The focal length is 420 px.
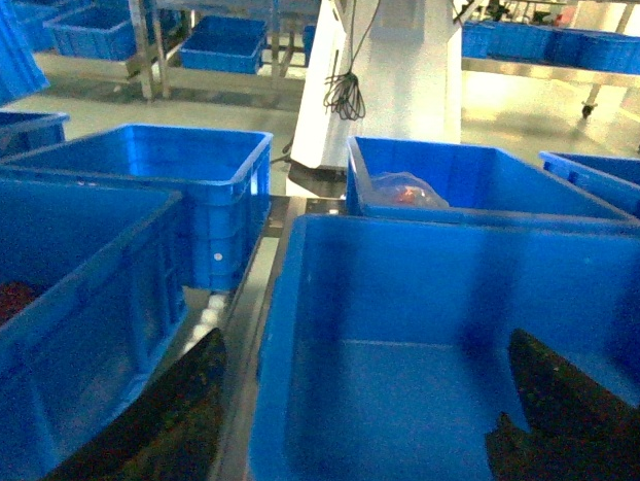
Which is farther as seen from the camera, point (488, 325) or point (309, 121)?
point (309, 121)

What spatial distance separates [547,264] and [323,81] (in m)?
0.93

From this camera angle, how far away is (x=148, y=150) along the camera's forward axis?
2.951 feet

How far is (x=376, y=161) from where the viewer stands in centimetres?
89.6

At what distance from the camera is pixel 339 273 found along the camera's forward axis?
1.477 ft

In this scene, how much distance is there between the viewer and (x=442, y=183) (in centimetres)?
92.1

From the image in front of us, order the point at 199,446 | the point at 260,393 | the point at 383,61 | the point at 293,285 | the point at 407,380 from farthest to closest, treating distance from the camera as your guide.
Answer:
the point at 383,61 → the point at 407,380 → the point at 293,285 → the point at 260,393 → the point at 199,446

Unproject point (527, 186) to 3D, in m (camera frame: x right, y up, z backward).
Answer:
(0.377, 0.098, -0.744)

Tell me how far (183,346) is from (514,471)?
1.607 feet

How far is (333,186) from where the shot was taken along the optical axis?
1257 mm

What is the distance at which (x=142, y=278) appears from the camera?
410 mm

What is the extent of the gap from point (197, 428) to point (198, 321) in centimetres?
49.9

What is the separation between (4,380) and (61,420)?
0.257ft

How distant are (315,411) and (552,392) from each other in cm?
33.8

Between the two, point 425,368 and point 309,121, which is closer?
point 425,368

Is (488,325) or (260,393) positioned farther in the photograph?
(488,325)

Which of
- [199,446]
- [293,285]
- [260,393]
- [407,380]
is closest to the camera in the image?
[199,446]

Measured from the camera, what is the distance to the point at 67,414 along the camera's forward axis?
30.2 centimetres

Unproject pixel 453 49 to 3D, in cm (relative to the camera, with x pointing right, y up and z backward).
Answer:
(37.6, 53.8, -117.1)

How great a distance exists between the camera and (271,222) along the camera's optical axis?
0.92m

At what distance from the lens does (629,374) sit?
0.46 metres

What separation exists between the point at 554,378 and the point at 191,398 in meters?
0.07

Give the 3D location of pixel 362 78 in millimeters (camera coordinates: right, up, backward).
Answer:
(118, 443, -1146)
